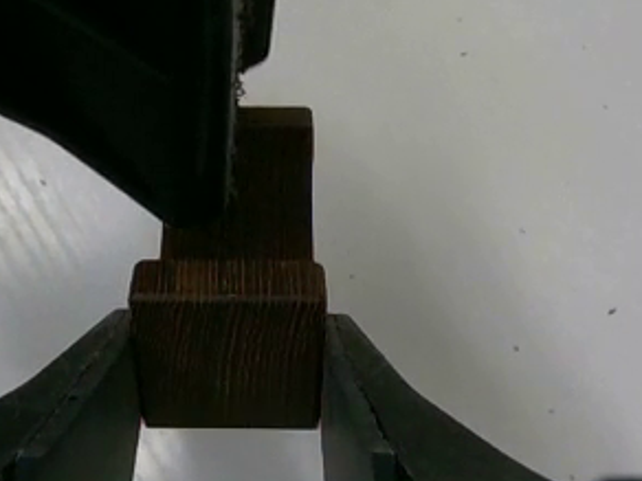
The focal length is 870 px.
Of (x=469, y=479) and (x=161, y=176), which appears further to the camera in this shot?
(x=161, y=176)

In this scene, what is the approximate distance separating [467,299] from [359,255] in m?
0.036

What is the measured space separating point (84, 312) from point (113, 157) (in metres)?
0.134

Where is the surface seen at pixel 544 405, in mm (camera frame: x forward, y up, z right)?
(267, -50, 67)

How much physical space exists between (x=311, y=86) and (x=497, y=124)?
0.066 metres

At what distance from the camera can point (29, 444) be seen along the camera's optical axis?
0.087 meters

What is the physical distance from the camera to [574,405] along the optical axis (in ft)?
0.881

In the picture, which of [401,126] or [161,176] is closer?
[161,176]

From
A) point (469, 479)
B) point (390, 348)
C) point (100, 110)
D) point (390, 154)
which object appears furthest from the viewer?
point (390, 154)

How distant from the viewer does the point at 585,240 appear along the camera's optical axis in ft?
0.950

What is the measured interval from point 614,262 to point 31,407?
0.230m

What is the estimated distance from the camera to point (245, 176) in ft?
0.500

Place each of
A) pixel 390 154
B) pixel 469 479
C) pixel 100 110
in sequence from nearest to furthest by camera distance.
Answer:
pixel 469 479
pixel 100 110
pixel 390 154

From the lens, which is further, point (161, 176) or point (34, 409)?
point (161, 176)

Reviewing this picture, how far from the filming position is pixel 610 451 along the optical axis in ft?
0.869

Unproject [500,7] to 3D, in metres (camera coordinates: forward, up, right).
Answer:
(0.319, 0.086, 0.065)

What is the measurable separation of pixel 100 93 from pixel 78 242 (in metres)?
0.149

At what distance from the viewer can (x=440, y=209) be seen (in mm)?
286

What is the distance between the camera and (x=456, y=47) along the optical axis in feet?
1.018

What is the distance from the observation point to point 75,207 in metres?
0.268

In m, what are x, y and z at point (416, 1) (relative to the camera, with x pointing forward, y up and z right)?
(0.315, 0.087, 0.034)

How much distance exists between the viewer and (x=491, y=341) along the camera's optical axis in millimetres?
272
